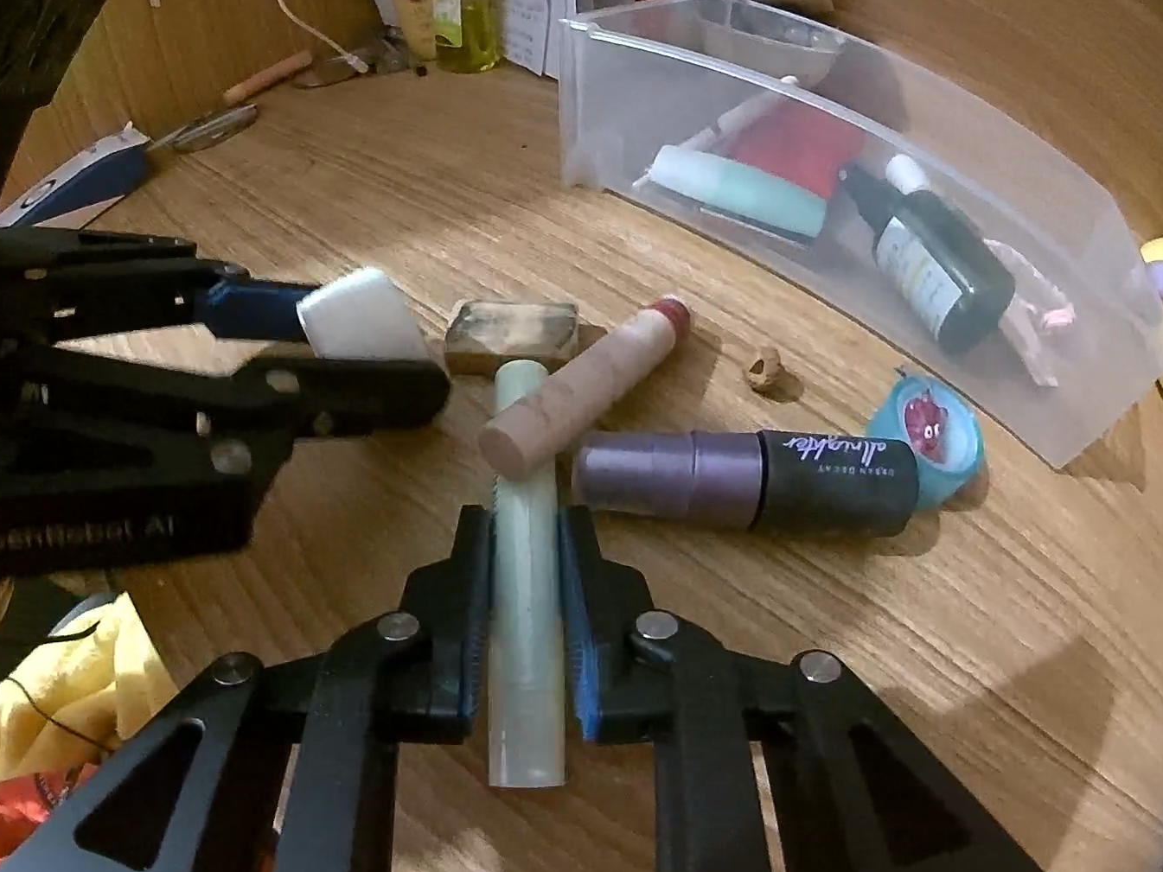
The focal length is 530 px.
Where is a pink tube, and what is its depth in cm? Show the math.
Position in the image: (584, 379)
Edges: (569, 361), (605, 410)
Size in pixels = sqrt((605 - 569)^2 + (410 - 361)^2) = 61 px
Physical size ≈ 1.5 cm
Distance = focal length * physical size / size in pixels = 530 * 1.5 / 61 = 13.0 cm
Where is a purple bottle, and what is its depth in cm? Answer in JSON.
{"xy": [744, 480], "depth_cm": 11.1}
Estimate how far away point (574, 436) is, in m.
0.13
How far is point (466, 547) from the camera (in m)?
0.10
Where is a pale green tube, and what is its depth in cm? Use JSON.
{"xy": [524, 639], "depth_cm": 9.9}
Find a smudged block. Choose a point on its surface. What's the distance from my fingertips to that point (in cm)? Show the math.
Where the fingertips would meet: pixel (522, 538), depth ≈ 12.9 cm
Smudged block: pixel (510, 333), depth ≈ 15.7 cm
Ahead = object depth - fingertip depth = 15.7 - 12.9 = 2.8 cm
Right of the fingertips ≈ -0.3 cm
Down from the fingertips ≈ -5.4 cm
Total distance = sqrt(ahead^2 + right^2 + down^2) = sqrt(2.8^2 + (-0.3)^2 + (-5.4)^2) = 6.1 cm
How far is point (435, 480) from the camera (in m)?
0.14
